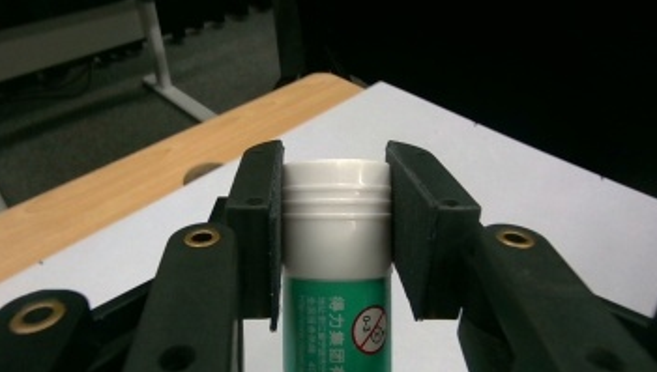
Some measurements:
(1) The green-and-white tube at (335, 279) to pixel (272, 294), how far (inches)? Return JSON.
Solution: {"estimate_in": 0.6}
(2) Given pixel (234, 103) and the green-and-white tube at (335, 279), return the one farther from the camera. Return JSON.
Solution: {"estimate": "pixel (234, 103)"}
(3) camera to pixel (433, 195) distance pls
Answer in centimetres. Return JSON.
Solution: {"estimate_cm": 8.1}
